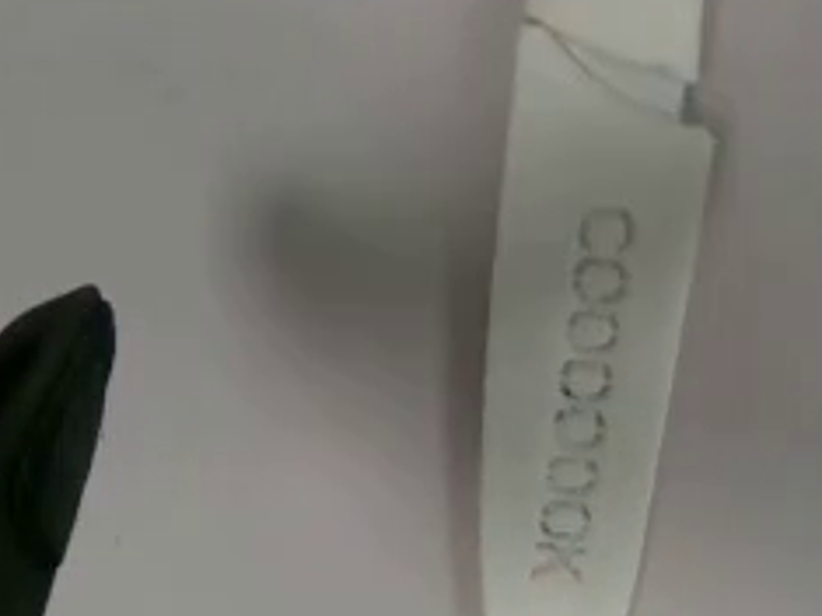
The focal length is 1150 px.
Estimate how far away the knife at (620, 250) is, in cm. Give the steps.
Physical size ≈ 2.5 cm
Opposite edges: (499, 236), (693, 259)
Size in pixels = √((693 − 499)² + (259 − 236)²) = 195 px
Depth = focal length × physical size / size in pixels = 1150 × 2.5 / 195 = 14.7 cm
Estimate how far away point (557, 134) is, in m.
0.140
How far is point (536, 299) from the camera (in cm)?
14.8
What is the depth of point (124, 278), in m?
0.155
